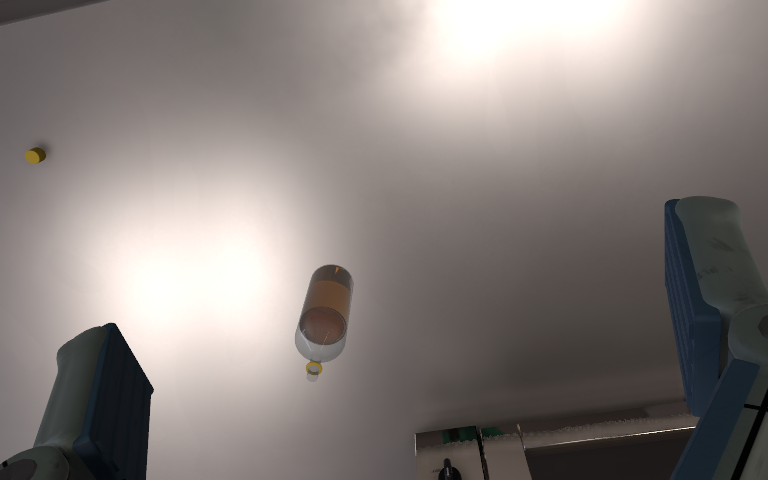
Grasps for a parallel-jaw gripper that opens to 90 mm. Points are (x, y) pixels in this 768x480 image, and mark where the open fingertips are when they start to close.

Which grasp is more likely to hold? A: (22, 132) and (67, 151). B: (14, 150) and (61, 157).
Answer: B

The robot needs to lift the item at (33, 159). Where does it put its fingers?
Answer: [[27, 140], [48, 168]]

